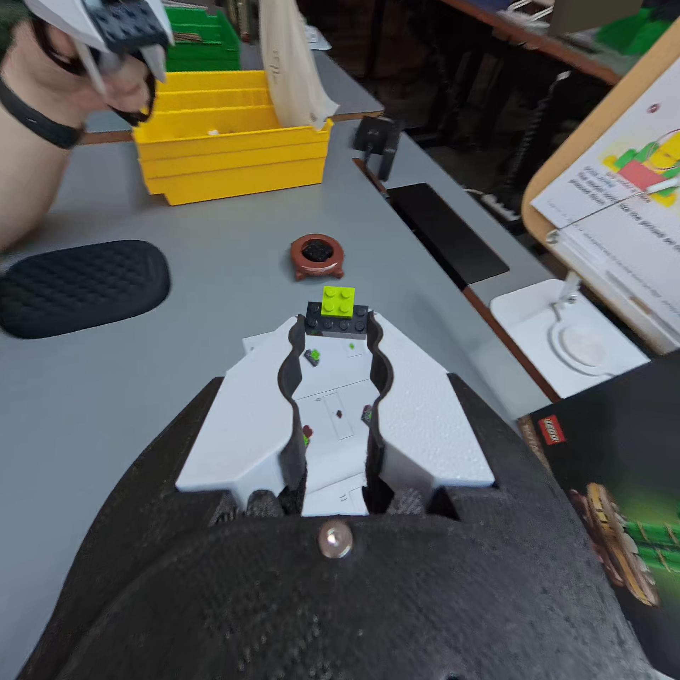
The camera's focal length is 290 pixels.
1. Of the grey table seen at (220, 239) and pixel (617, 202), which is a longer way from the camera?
The grey table seen at (220, 239).
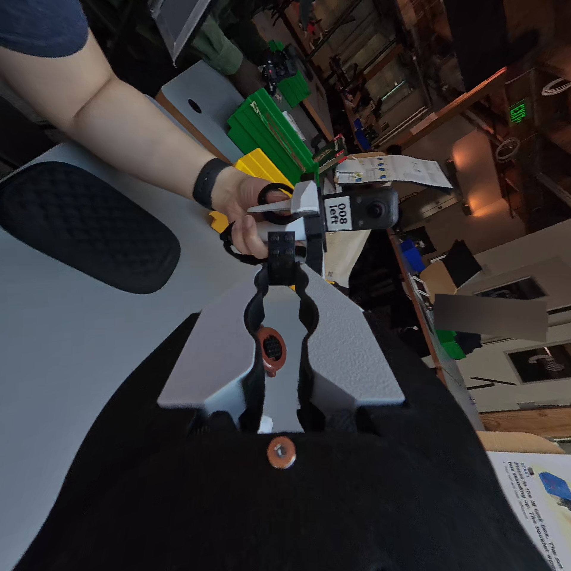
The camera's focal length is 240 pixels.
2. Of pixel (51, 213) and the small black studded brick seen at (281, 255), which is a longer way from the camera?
Pixel (51, 213).
